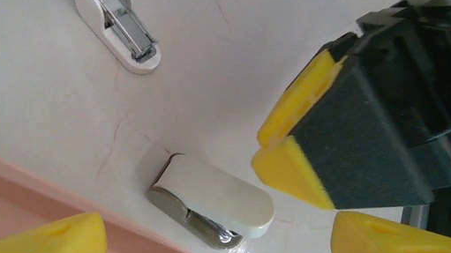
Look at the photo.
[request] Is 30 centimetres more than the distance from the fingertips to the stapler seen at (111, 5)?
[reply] yes
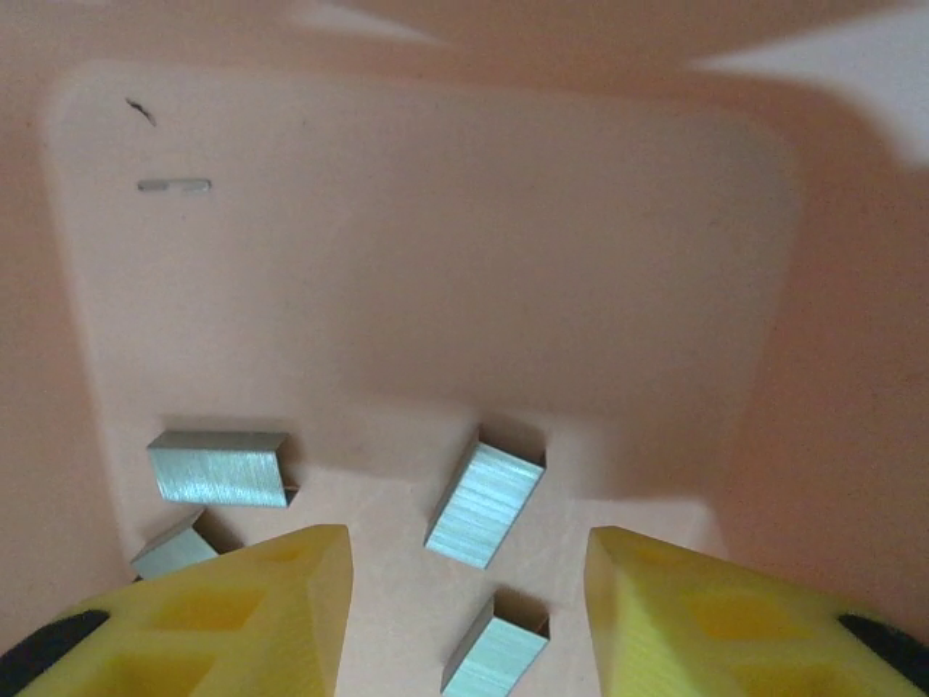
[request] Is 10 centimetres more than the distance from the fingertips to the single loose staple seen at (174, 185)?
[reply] yes
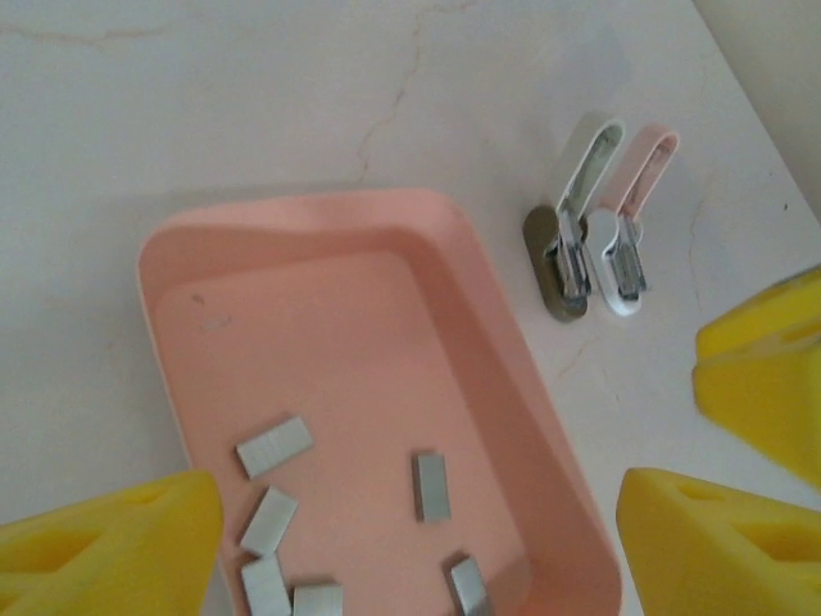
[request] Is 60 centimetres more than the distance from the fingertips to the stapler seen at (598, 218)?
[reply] yes
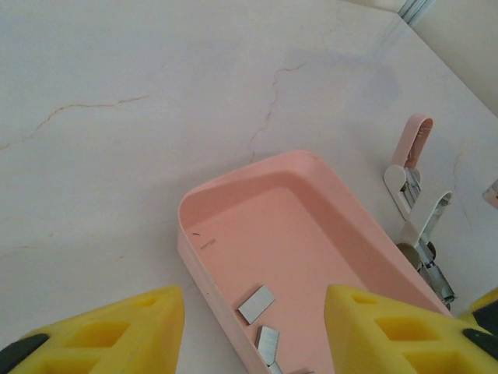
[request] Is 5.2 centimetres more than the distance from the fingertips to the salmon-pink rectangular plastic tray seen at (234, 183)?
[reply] no
